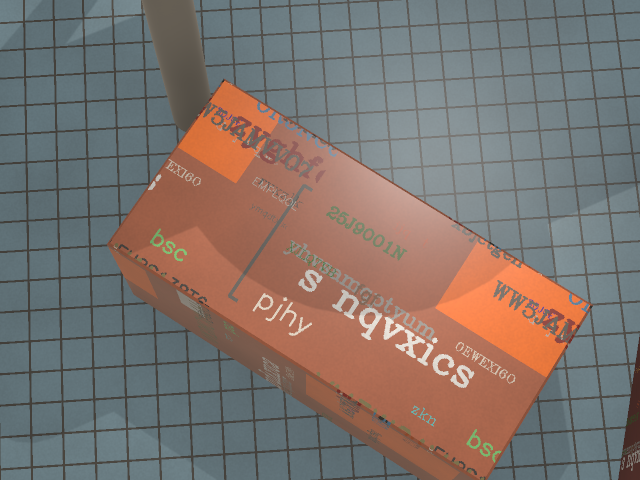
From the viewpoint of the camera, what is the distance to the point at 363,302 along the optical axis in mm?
430

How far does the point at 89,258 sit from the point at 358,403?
13.2 cm

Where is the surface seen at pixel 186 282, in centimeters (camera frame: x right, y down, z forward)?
(-4.0, 1.3, 43.1)

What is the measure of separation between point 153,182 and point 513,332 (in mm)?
118

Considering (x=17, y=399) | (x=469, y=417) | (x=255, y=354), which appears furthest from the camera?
(x=17, y=399)

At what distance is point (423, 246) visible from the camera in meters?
0.435

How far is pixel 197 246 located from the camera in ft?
1.425

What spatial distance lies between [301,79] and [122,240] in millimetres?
120

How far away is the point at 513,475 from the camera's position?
1.604 ft

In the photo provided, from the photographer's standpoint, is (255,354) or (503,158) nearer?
(255,354)

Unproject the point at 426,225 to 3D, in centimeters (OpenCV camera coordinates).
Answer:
(3.2, -0.4, 43.7)

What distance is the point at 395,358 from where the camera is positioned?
426 millimetres

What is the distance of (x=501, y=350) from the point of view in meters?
0.427

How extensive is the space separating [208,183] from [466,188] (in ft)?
0.376

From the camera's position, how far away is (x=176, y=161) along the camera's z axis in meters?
0.441

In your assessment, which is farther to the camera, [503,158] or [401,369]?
[503,158]

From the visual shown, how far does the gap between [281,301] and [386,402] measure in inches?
1.71

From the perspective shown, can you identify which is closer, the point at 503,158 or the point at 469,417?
the point at 469,417

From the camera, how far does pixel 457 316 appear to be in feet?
1.409

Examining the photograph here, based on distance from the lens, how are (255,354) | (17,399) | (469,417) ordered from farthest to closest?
(17,399) > (255,354) > (469,417)

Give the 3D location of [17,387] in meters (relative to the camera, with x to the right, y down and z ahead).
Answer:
(-0.104, 0.051, 0.495)

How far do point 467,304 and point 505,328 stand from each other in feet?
0.044

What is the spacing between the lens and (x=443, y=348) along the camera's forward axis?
427 millimetres
